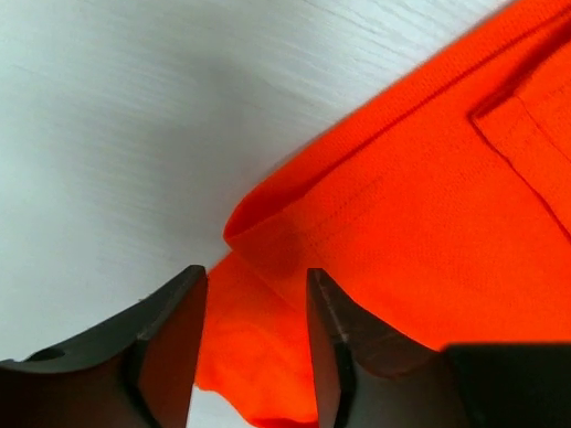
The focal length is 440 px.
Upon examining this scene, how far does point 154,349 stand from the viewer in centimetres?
8.5

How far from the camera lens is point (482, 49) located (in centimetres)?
13.4

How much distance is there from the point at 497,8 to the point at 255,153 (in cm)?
8.7

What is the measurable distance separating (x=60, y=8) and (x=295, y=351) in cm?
16.5

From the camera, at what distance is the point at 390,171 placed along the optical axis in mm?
154

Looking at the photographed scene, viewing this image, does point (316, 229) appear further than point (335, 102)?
Yes

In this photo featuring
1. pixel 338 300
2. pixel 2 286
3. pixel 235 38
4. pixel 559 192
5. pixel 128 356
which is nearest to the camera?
pixel 128 356

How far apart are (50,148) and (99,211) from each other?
29mm

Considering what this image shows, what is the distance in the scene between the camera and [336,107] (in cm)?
14.7

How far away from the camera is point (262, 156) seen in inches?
6.13

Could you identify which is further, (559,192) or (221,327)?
(221,327)

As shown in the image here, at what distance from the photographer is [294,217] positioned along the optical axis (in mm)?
165

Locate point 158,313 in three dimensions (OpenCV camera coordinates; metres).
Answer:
(-0.029, 0.023, 0.098)

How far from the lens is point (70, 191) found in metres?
0.162

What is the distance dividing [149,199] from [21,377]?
0.418ft

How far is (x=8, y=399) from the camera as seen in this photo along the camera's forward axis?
0.145ft

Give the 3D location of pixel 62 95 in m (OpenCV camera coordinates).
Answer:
(-0.075, -0.040, 0.143)

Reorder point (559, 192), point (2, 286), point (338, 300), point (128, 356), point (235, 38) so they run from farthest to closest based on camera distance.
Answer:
point (2, 286), point (559, 192), point (235, 38), point (338, 300), point (128, 356)

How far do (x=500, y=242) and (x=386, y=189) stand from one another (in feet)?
0.171

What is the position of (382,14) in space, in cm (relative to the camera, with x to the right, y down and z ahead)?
(2.9, -6.0, 13.2)

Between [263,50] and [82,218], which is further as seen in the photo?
[82,218]

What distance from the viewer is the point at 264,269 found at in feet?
0.586

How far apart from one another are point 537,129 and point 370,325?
3.71 inches
